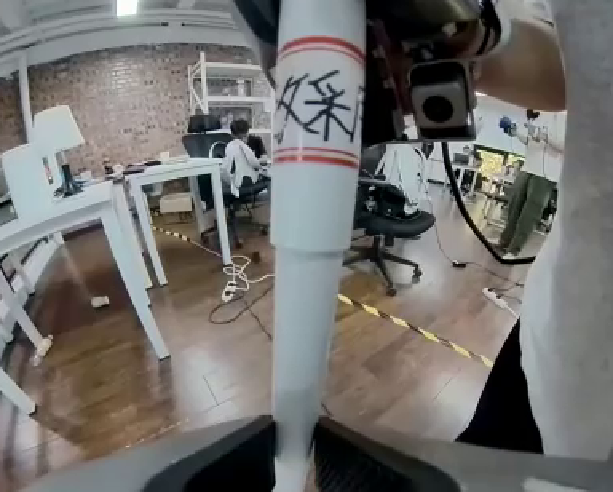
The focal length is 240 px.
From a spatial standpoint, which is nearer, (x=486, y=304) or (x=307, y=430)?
(x=307, y=430)

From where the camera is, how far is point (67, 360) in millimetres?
840

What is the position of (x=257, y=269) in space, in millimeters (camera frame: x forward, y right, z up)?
(1756, -358, -165)

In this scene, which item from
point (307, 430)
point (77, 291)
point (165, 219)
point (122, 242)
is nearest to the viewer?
point (307, 430)

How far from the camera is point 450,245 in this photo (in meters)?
2.392

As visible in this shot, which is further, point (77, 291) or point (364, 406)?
point (77, 291)

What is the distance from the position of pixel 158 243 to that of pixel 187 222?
0.578m

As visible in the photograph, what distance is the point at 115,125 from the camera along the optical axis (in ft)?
8.572

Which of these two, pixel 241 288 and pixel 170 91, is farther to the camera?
pixel 170 91

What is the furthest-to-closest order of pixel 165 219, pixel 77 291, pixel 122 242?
pixel 165 219, pixel 77 291, pixel 122 242

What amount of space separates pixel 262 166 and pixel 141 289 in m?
1.687

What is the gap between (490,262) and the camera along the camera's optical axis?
2080 mm

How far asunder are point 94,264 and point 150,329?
1654mm

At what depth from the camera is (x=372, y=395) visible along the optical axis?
84.3cm

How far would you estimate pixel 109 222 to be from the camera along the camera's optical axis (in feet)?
2.246

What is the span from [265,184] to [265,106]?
226.6 centimetres

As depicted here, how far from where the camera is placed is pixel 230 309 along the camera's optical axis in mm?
1324

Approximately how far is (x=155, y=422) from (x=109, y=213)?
31.04 inches

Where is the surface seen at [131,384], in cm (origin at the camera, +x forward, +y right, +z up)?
(79.1, -77.3, -57.8)

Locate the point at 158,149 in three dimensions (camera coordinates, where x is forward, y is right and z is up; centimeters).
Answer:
(307.1, -202.9, 144.4)

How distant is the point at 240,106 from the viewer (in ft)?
11.766

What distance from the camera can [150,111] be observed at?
9.350ft

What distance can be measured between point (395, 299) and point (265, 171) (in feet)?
5.352
